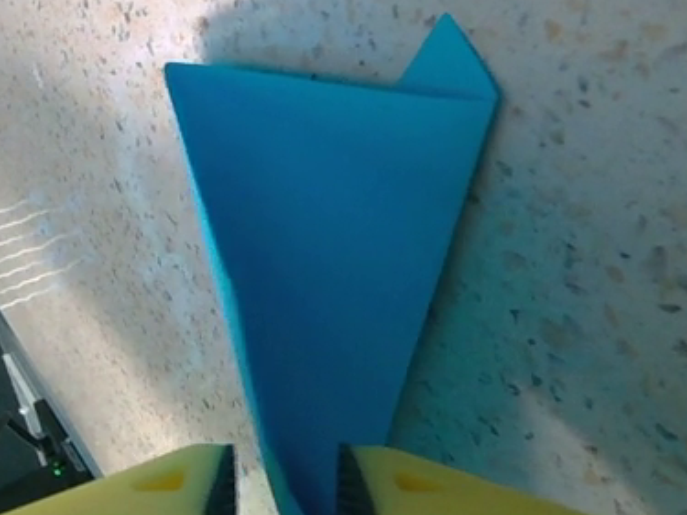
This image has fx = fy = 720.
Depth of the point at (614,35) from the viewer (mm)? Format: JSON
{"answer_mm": 72}
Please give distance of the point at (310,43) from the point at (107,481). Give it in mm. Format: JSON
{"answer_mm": 71}
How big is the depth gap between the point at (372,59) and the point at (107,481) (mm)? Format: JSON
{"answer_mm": 25}
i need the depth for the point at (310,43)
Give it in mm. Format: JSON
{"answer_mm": 113}
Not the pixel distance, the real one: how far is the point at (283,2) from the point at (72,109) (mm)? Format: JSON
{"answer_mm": 146}
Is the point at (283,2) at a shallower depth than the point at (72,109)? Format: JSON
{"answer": true}
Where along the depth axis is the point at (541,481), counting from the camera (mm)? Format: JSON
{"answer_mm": 108}
